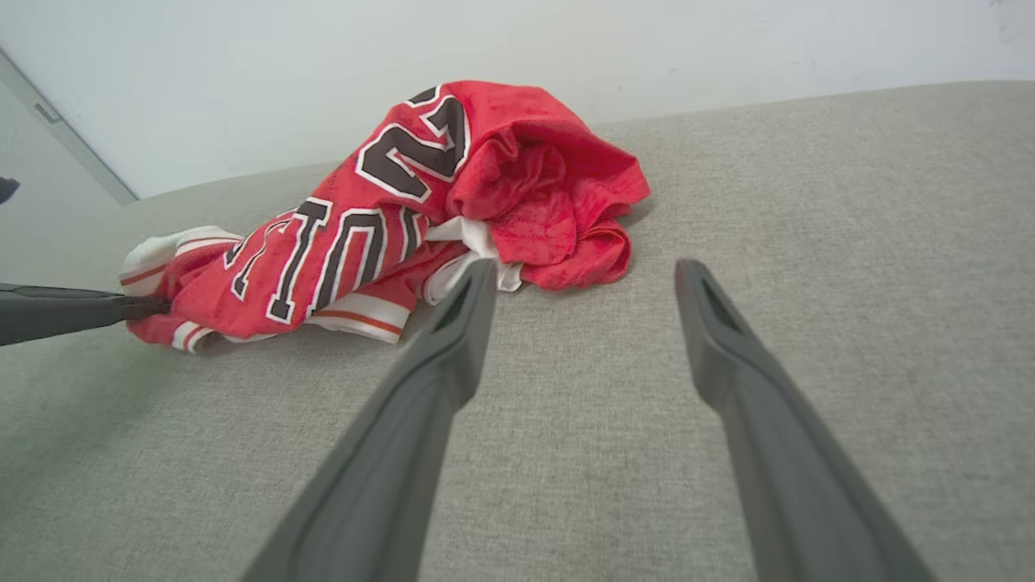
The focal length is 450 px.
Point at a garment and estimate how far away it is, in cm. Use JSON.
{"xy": [361, 234], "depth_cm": 20.3}
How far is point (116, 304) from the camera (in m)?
0.238
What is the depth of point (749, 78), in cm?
55.2
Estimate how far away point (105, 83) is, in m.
0.682
